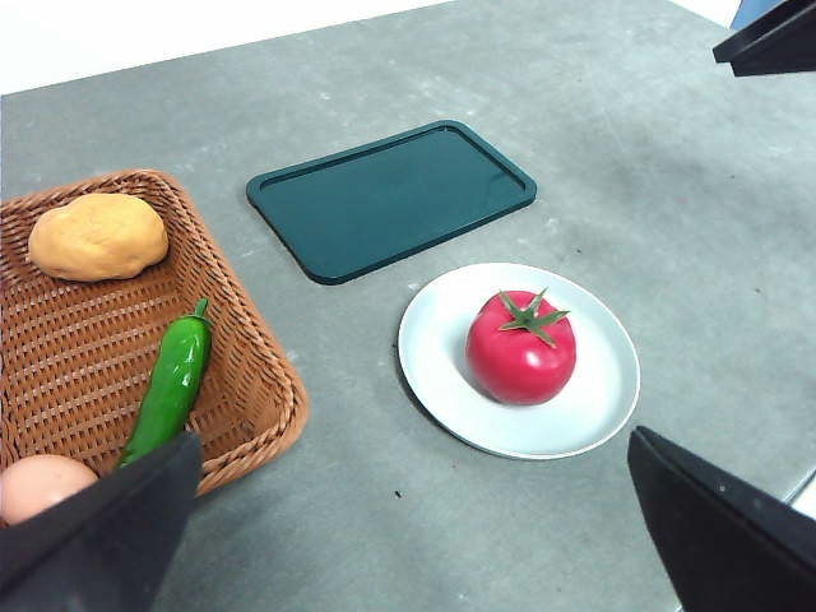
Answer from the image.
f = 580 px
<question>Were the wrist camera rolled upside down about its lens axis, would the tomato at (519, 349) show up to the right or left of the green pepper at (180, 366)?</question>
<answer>left</answer>
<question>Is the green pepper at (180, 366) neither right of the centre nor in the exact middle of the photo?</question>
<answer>yes</answer>
